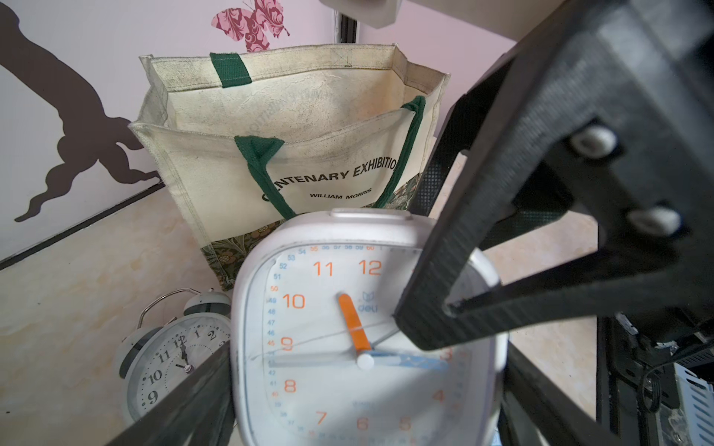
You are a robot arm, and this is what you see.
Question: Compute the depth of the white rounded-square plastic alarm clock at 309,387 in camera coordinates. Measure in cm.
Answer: 8.0

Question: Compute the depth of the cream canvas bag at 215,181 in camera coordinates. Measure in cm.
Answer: 23.8

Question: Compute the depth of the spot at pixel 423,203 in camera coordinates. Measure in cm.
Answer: 12.2

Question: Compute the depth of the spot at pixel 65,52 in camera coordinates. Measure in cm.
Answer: 33.0

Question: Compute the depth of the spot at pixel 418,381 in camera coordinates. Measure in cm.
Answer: 7.9

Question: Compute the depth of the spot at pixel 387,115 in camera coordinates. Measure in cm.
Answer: 24.7

